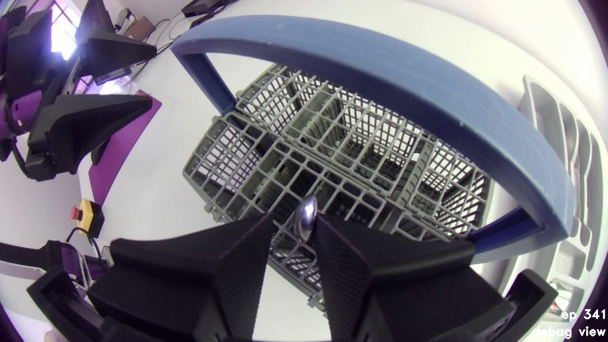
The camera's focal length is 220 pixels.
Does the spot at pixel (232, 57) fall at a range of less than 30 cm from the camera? no
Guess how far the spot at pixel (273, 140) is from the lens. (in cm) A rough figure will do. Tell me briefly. Maybe 16 cm.
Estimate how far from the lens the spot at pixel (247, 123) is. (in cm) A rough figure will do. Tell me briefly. Roughly 17 cm.
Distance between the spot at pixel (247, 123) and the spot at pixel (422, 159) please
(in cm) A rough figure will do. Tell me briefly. The distance is about 13 cm.
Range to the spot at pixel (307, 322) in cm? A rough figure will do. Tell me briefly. 19 cm, roughly.
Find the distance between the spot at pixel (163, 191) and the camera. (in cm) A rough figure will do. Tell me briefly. Somewhere near 33 cm.
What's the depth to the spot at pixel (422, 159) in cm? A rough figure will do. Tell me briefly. Maybe 12 cm.
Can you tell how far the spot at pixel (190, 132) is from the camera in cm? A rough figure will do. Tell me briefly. Maybe 37 cm.
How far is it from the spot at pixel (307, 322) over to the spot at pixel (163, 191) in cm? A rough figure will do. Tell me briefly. My estimate is 31 cm.
